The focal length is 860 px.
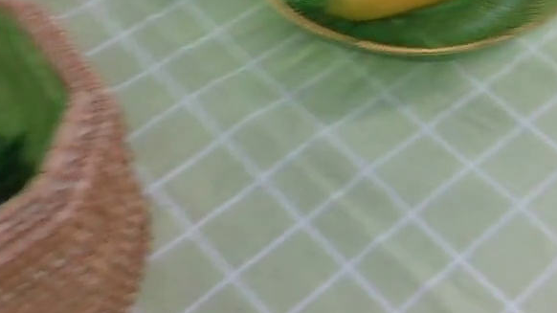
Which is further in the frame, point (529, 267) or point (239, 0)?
point (239, 0)

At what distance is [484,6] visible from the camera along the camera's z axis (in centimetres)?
55.5

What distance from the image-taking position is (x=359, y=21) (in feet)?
1.82

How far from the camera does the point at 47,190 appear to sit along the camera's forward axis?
36.9 centimetres

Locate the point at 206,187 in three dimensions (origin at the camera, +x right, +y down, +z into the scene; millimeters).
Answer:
(-42, 18, 518)

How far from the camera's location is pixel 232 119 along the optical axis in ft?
1.80

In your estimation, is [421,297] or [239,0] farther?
[239,0]

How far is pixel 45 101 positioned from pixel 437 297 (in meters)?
0.22

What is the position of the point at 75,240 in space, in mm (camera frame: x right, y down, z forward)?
(-86, 36, 387)

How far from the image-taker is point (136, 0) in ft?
2.04

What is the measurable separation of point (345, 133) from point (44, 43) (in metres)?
0.20

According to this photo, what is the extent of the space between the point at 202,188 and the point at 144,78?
10.0 cm

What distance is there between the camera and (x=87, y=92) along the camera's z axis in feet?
1.31

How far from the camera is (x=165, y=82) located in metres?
0.57

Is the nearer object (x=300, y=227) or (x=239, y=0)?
(x=300, y=227)

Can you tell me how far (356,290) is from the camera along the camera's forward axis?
0.47 metres

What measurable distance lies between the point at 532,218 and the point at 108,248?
234mm

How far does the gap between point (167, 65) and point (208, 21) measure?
0.153ft

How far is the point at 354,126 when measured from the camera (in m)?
0.54

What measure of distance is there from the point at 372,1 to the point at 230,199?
5.97 inches

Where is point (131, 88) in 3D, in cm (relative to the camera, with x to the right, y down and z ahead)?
(-9.4, -4.4, 57.1)
